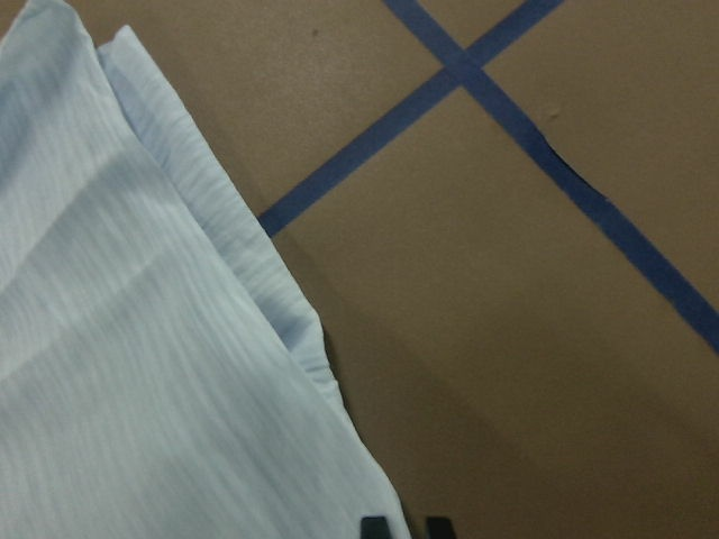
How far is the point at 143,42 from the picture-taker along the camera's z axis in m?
0.22

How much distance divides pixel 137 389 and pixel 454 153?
145mm

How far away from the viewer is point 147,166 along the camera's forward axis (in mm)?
199

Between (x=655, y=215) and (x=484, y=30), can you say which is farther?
(x=484, y=30)

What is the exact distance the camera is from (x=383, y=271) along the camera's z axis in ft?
0.62

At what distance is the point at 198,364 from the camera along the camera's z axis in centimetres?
18.6

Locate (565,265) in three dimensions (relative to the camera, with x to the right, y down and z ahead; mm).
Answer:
(72, -1, 182)

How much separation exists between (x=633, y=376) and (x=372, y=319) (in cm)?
8.9

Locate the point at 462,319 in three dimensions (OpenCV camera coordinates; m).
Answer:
(0.036, 0.018, 0.183)

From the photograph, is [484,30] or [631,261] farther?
[484,30]

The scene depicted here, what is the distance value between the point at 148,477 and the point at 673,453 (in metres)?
0.18

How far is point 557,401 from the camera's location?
0.17m

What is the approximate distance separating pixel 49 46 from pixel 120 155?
2.50 inches

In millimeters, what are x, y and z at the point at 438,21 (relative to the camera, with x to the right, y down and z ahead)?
(31, -97, 204)

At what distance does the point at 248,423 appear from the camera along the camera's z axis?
0.593ft

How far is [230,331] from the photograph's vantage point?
0.610ft

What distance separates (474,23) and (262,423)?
0.17 m

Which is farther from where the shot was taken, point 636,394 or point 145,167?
point 145,167

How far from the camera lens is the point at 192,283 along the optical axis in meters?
0.19

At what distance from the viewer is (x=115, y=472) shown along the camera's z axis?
18.4 centimetres

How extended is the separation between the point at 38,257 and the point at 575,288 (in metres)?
0.20
